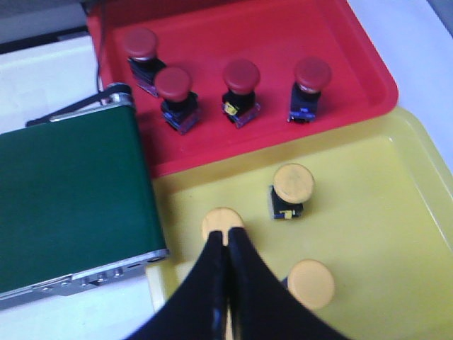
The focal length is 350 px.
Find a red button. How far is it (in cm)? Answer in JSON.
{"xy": [241, 74], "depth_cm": 35.2}
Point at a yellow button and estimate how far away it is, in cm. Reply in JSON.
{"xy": [293, 180], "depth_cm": 31.2}
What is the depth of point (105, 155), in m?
0.329
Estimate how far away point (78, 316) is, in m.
0.339
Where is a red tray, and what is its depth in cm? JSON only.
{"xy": [272, 33], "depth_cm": 47.2}
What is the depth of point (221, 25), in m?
0.477
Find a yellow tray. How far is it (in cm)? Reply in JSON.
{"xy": [376, 221], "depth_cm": 37.1}
